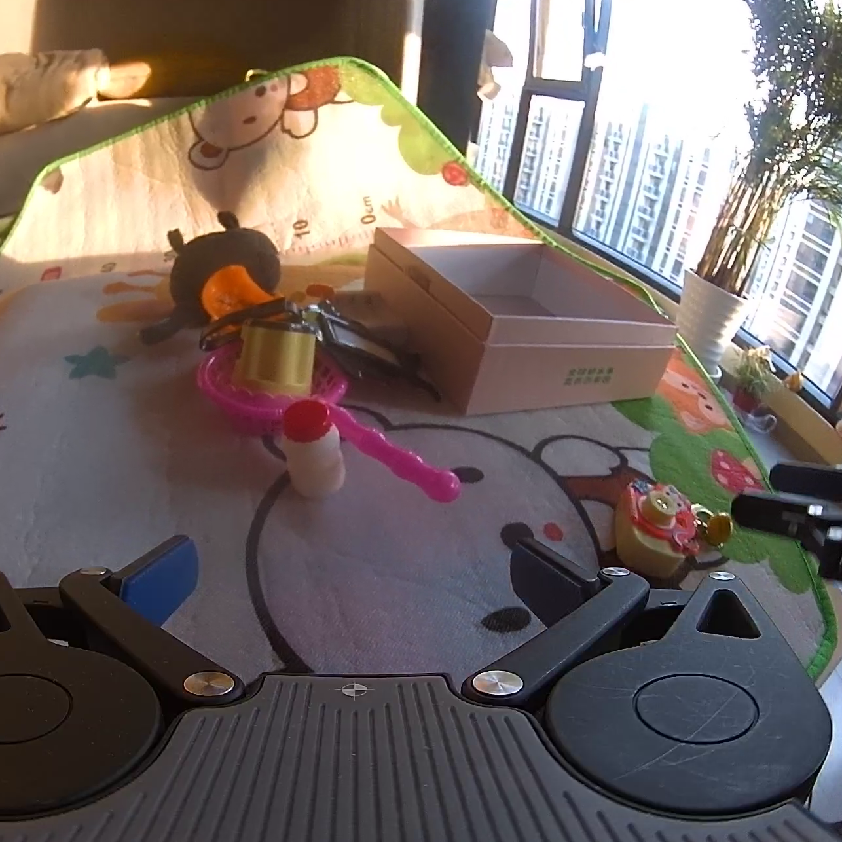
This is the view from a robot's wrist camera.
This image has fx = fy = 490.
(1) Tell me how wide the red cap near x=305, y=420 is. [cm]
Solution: 2.1 cm or so.
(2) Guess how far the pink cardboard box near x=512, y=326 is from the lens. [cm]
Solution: About 27.3 cm from the camera.
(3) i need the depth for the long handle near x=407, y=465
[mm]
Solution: 216 mm or so.
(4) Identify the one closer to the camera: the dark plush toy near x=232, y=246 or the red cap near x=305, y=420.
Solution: I'd say the red cap.
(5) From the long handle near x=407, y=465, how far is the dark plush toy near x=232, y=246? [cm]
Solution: The distance is about 23.0 cm.
